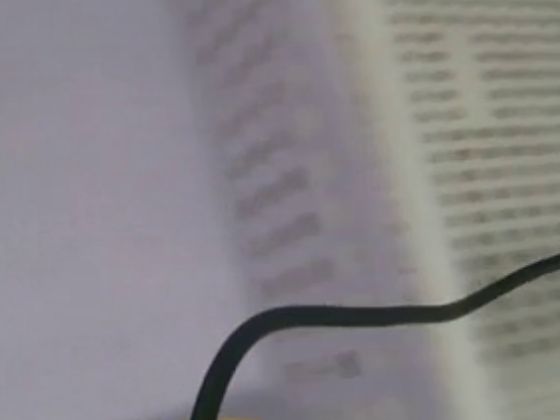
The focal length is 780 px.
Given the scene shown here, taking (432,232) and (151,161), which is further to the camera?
(151,161)

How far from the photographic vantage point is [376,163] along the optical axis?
0.683ft

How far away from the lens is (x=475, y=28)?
0.37 meters

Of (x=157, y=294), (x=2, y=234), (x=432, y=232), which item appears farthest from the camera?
(x=157, y=294)

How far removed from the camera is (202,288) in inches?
10.97

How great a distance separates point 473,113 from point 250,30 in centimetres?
14.2

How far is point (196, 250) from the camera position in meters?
0.28

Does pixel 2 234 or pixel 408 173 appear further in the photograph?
pixel 2 234

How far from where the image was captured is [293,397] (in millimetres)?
269

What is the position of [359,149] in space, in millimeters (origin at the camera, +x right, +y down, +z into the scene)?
(21, -17, 214)

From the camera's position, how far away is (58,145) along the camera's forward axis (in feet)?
0.88

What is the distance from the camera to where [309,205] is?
242mm

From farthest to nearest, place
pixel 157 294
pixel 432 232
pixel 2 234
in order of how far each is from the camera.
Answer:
pixel 157 294
pixel 2 234
pixel 432 232

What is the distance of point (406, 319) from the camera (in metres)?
0.20

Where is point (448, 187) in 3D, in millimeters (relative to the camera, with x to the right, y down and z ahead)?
(71, -10, 340)

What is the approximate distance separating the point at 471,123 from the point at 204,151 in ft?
0.43

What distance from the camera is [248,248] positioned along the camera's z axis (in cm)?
27.9

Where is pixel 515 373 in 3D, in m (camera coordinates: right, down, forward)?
(0.096, 0.066, 0.331)

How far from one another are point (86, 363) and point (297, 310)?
0.236 feet

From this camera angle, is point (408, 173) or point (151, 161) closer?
point (408, 173)

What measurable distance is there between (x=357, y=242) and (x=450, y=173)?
13.3 cm

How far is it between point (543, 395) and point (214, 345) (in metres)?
0.15
